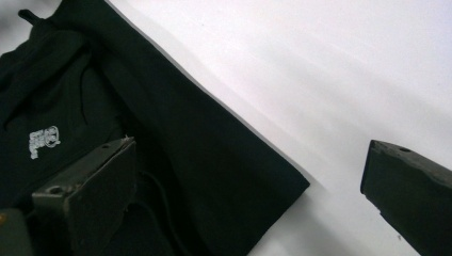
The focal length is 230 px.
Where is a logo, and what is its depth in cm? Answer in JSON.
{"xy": [44, 140], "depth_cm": 20.3}
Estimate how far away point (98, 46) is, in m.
0.24
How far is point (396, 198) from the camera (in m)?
0.08
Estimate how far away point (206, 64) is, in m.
0.20
